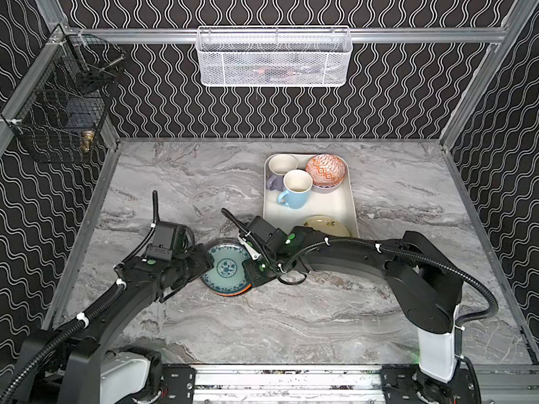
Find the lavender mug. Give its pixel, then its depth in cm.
(280, 165), 107.8 cm
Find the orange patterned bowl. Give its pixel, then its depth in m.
(325, 170), 1.086 m
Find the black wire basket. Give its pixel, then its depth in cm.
(58, 117), 94.8 cm
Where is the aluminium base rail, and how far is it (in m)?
(244, 389), 0.765 m
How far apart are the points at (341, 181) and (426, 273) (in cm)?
52.0
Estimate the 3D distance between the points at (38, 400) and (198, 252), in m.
0.414
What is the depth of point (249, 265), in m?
0.799
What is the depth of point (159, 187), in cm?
109.4
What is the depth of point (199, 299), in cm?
88.3
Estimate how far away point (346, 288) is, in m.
0.899
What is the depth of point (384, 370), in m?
0.776
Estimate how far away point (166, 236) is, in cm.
69.6
